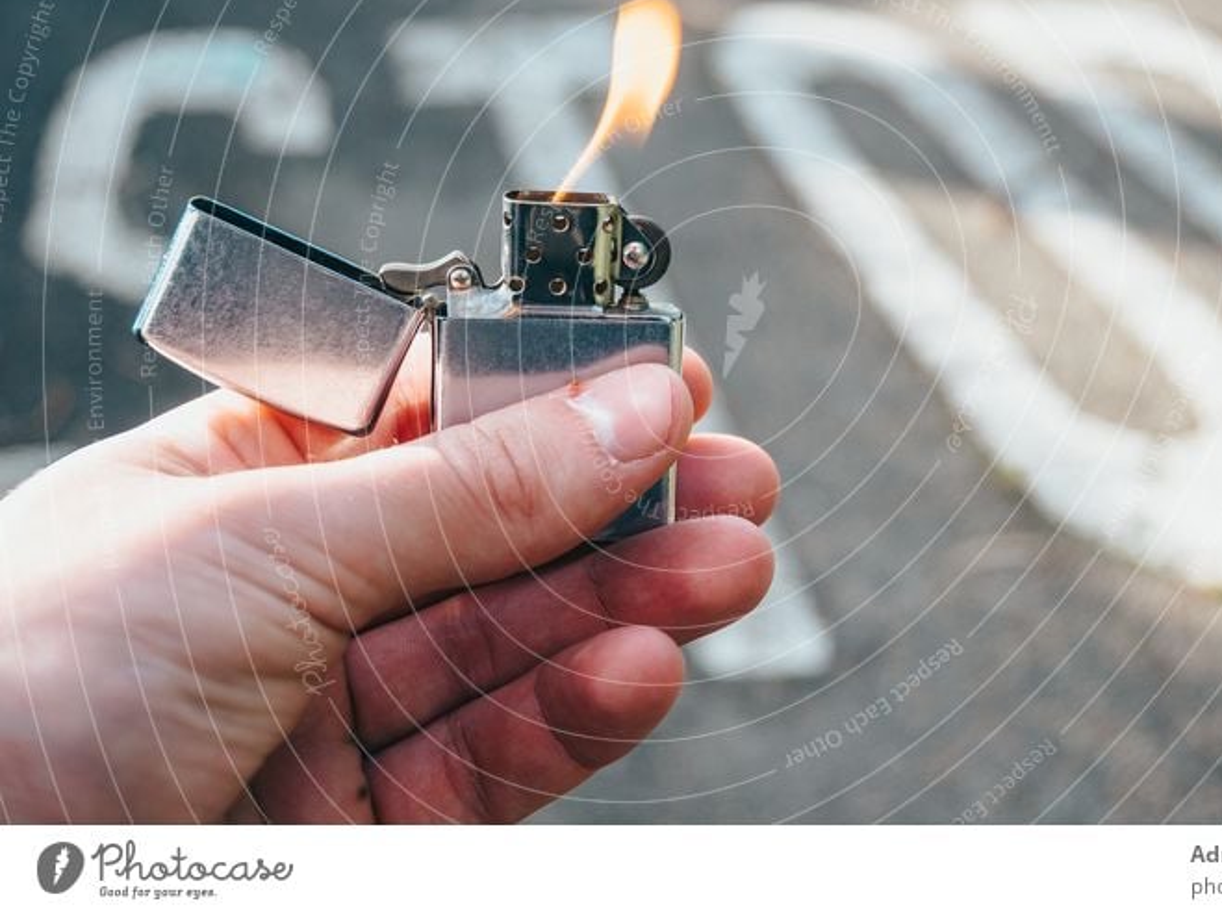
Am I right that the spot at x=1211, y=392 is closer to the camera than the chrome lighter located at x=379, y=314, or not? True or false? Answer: false
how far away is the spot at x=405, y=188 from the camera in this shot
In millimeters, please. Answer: 546 millimeters
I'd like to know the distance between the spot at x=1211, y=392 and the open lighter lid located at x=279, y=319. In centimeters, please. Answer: 24.4 centimeters
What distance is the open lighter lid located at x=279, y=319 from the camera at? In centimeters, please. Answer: 33.7 centimeters
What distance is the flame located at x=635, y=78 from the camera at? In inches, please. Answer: 15.0 inches
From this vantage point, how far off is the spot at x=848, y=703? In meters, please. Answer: 0.467 meters
